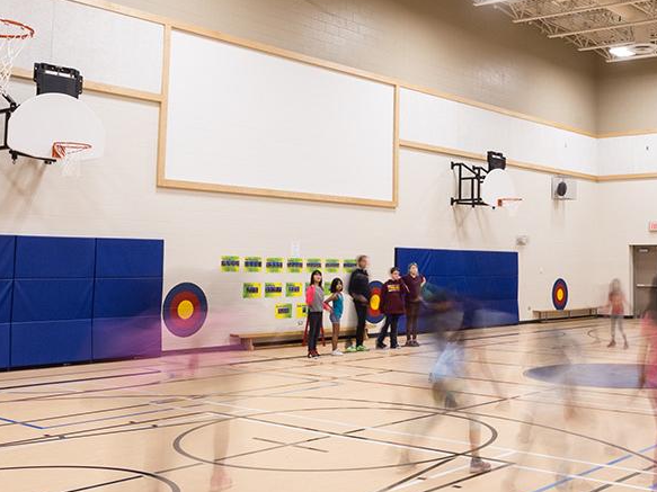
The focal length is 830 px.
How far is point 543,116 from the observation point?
23516 millimetres

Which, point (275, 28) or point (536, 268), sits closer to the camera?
point (275, 28)

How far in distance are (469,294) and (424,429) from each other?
482 inches

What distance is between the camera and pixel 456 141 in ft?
68.4

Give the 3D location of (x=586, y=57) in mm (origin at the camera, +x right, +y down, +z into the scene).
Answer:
(8303, -6064, 25384)

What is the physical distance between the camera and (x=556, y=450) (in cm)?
733

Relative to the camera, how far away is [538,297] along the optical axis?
23121 mm

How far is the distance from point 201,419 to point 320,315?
6620 mm

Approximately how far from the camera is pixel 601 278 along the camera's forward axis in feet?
82.9

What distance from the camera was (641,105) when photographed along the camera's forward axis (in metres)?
24.5

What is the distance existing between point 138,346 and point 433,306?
923 cm

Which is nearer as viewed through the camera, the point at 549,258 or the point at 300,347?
the point at 300,347

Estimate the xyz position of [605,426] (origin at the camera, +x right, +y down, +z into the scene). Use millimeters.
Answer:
(2879, 1877, 8334)

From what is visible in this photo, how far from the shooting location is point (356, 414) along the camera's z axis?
9351mm

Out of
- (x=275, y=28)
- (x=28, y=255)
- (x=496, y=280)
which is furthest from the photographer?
(x=496, y=280)

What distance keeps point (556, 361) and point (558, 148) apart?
11169 millimetres

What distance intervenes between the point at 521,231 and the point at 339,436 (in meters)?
15.5

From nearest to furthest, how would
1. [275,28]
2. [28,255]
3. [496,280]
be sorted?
[28,255] < [275,28] < [496,280]

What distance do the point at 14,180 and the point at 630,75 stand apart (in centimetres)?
1840

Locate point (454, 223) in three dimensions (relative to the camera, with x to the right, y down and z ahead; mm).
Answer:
(3251, -573, 20817)

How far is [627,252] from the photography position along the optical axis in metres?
24.6

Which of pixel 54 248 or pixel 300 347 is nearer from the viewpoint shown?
pixel 54 248

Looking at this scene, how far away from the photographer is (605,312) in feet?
83.5
